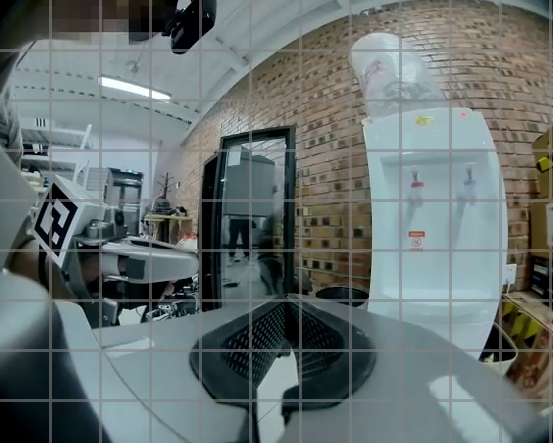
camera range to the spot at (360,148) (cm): 67
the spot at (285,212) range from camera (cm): 59
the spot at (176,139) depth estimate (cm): 304
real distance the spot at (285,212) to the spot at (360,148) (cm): 52
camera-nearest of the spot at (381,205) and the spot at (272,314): spot at (272,314)
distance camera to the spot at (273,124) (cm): 109
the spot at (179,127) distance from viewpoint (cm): 298
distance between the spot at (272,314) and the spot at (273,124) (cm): 130
